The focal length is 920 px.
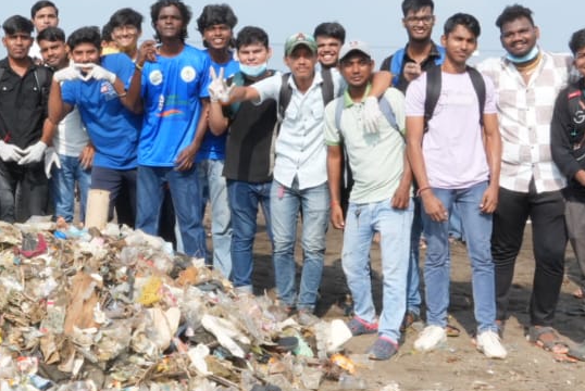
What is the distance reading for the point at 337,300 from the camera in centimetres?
796

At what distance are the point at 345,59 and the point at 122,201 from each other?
2.19 meters

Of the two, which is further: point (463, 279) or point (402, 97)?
point (463, 279)

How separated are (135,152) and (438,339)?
264cm

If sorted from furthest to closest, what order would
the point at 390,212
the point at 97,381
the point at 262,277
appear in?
the point at 262,277 > the point at 390,212 > the point at 97,381

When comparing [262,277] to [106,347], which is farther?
[262,277]

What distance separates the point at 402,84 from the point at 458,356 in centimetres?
192

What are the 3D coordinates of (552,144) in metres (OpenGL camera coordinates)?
(1.66, 0.32, -6.30)

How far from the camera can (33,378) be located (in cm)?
503

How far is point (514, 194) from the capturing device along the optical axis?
639 centimetres

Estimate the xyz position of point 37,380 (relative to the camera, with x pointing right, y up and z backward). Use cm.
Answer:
(-143, -105, -502)

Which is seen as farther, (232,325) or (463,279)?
(463,279)

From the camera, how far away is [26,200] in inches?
279

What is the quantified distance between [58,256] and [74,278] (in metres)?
0.31

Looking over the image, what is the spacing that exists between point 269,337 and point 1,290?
68.7 inches

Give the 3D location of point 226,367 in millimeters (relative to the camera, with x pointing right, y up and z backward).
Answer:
(-394, -1032, -5483)

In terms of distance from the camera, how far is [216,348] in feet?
18.4

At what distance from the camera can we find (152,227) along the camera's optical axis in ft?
23.2

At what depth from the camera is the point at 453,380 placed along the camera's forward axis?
19.3 feet

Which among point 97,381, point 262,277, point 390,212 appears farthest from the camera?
point 262,277

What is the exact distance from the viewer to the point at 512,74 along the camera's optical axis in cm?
646

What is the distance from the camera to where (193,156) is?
6.86 m

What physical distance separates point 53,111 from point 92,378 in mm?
2457
